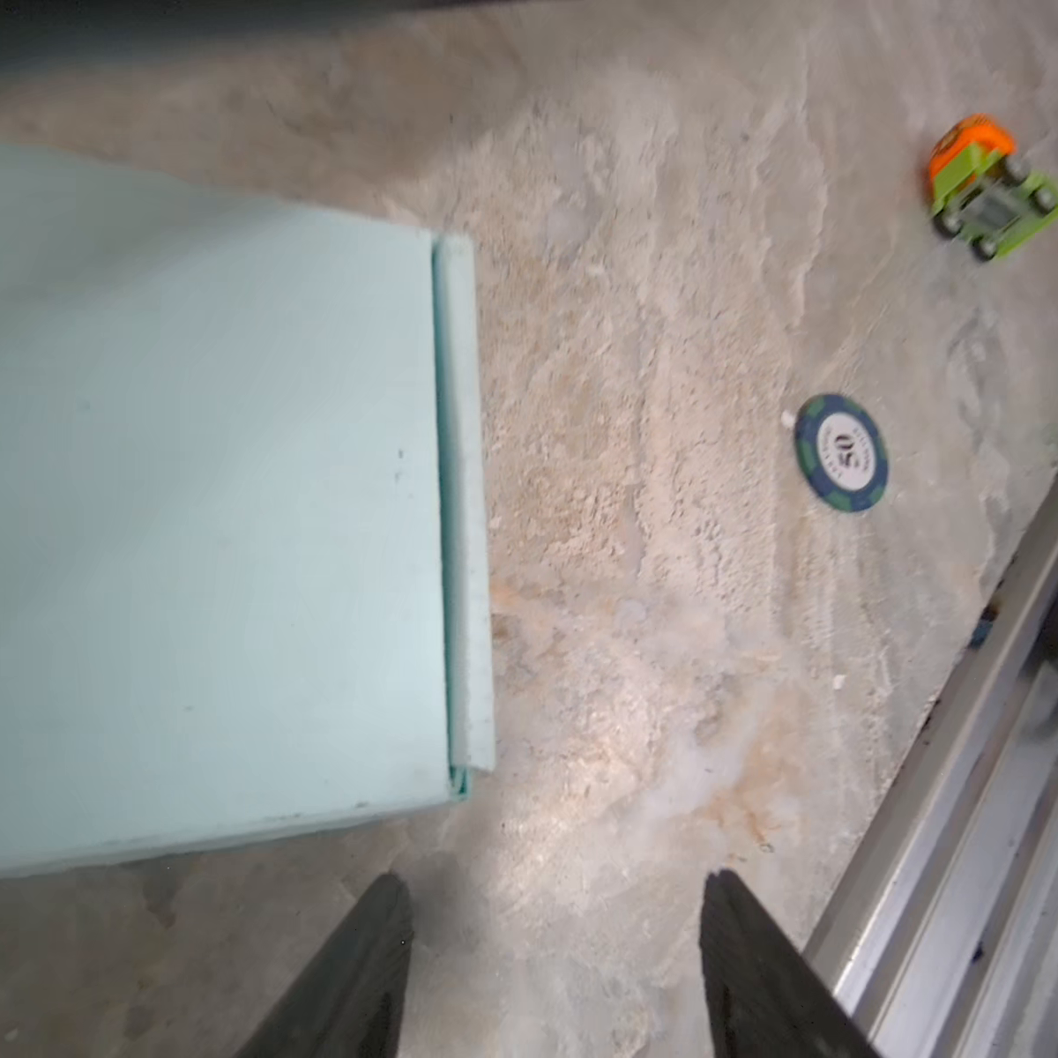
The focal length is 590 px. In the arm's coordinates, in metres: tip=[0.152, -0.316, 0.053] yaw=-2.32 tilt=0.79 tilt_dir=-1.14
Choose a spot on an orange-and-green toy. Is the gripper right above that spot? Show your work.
Orange-and-green toy: at (998, 200)
Spot straight below the gripper: (472, 847)
Gap right in the image: about 0.210 m
Gap up in the image: about 0.221 m
Image right, in the arm's axes = (cos(yaw), sin(yaw)) = (cos(-2.32), sin(-2.32)) = (-0.681, -0.732)
Image up, in the arm's axes = (-sin(yaw), cos(yaw)) = (0.732, -0.681)
Move = gap right * image right + gap up * image up = 0.210 * (-0.681, -0.732) + 0.221 * (0.732, -0.681) = (0.019, -0.304) m
New position = tip + move = (0.152, -0.316) + (0.019, -0.304) = (0.171, -0.620) m
Distance to move = sqrt(0.019^2 + (-0.304)^2) = 0.305 m
Lined up (within 0.02 m)? 0.305 >= 0.02, so no
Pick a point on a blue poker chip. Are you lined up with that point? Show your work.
Blue poker chip: at (839, 443)
Spot straight below the gripper: (472, 847)
Gap right in the image: about 0.127 m
Gap up in the image: about 0.114 m
Image right, in the arm's axes = (cos(yaw), sin(yaw)) = (cos(-2.32), sin(-2.32)) = (-0.681, -0.732)
Image up, in the arm's axes = (-sin(yaw), cos(yaw)) = (0.732, -0.681)
Move = gap right * image right + gap up * image up = 0.127 * (-0.681, -0.732) + 0.114 * (0.732, -0.681) = (-0.003, -0.171) m
New position = tip + move = (0.152, -0.316) + (-0.003, -0.171) = (0.149, -0.487) m
Distance to move = sqrt((-0.003)^2 + (-0.171)^2) = 0.171 m
Lined up (within 0.02 m)? 0.171 >= 0.02, so no
